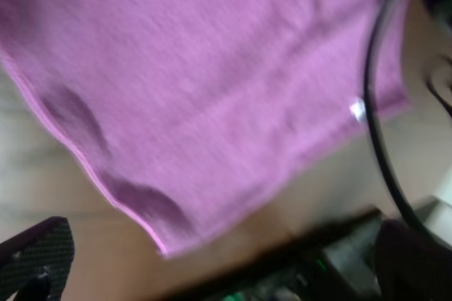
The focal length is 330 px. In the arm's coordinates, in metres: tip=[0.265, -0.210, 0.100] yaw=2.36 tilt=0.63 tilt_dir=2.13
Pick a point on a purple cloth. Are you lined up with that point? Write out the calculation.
Purple cloth: at (180, 40)
Going straight down, the gripper lands at: (92, 82)
Error right in the image ≈ 0.051 m
Error up in the image ≈ 0.013 m
Image right, in the arm's axes = (cos(yaw), sin(yaw)) = (cos(2.36), sin(2.36)) = (-0.710, 0.704)
Image up, in the arm's axes = (-sin(yaw), cos(yaw)) = (-0.704, -0.710)
Move = error right · image right + error up · image up = 0.051 · (-0.710, 0.704) + 0.013 · (-0.704, -0.710) = (-0.045, 0.027) m
New position = tip + move = (0.265, -0.210) + (-0.045, 0.027) = (0.220, -0.183) m
Length of the move = √((-0.045)² + 0.027²) = 0.052 m
Lined up (within 0.02 m)? 0.052 ≥ 0.02, so no
